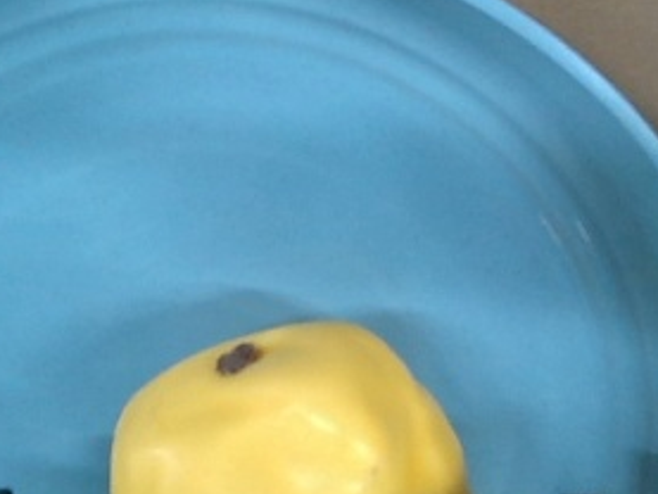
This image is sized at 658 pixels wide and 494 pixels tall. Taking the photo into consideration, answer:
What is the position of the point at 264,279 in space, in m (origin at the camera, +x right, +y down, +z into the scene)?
(-0.012, 0.006, 0.171)

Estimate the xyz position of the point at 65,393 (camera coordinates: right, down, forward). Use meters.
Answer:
(-0.050, 0.028, 0.179)

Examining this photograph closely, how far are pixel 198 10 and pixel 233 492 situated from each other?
3.03 inches

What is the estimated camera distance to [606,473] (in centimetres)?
17.2

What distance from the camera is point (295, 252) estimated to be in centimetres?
16.9

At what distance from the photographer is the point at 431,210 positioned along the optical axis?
0.16 metres

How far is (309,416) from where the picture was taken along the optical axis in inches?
5.49

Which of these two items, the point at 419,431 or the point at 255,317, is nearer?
the point at 419,431

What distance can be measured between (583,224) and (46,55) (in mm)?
97

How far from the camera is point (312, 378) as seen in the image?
14.3 cm

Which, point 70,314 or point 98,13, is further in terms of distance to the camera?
point 70,314

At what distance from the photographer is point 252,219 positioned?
16.7 centimetres

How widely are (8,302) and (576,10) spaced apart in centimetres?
11.7

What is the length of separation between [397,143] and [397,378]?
4.1 cm

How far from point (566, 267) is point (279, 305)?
5.3cm

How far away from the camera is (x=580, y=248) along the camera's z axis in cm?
16.1

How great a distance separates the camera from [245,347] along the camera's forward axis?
0.15 meters

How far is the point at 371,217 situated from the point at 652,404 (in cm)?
6.1

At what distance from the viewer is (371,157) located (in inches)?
6.39

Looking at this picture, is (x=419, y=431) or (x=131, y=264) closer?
(x=419, y=431)

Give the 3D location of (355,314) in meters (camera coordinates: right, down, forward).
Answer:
(0.005, 0.012, 0.172)
